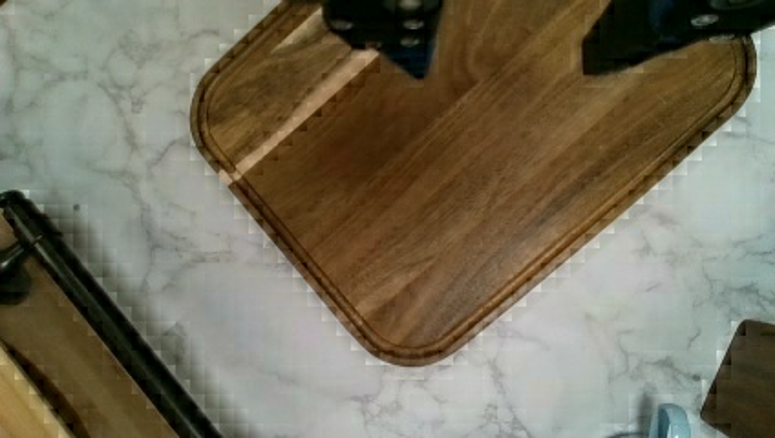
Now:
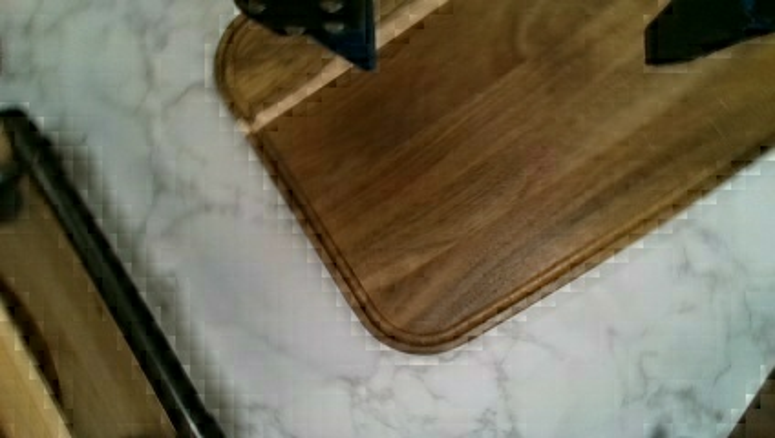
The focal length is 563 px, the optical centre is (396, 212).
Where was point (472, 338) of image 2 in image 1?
[464, 343]
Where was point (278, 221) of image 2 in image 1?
[270, 261]
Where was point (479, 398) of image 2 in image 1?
[479, 397]
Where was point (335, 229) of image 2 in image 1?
[324, 261]
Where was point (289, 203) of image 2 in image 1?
[278, 244]
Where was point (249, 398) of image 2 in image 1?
[267, 431]
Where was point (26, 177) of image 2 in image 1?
[28, 255]
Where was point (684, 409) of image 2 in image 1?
[664, 376]
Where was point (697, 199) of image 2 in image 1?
[652, 184]
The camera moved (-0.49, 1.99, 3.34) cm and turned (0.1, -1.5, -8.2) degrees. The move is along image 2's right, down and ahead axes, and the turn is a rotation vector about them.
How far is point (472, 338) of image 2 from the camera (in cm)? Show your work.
Match in image 1: (464, 343)
Lens distortion: small
With the camera's turn undone = (464, 343) rotated by (-0.1, 1.5, 8.2) degrees = (459, 354)
Shift in y = 354 - 338 = 16 px
Pixels from centre = 354 - 212 = 142 px
Depth = (focal length * move down - pixels from centre * move ahead) / shift = (563 * 1.99 - 142 * 3.34) / 16 = (1120.37 - 474.28) / 16 = 646.09 / 16 = 40.4 cm
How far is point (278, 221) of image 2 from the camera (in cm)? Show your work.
Match in image 1: (270, 261)
Lens distortion: small
With the camera's turn undone = (270, 261) rotated by (-0.1, 1.5, 8.2) degrees = (280, 244)
Shift in y = 244 - 221 = 23 px
Pixels from centre = 244 - 212 = 32 px
Depth = (focal length * move down - pixels from centre * move ahead) / shift = (563 * 1.99 - 32 * 3.34) / 23 = (1120.37 - 106.88) / 23 = 1013.49 / 23 = 44.1 cm
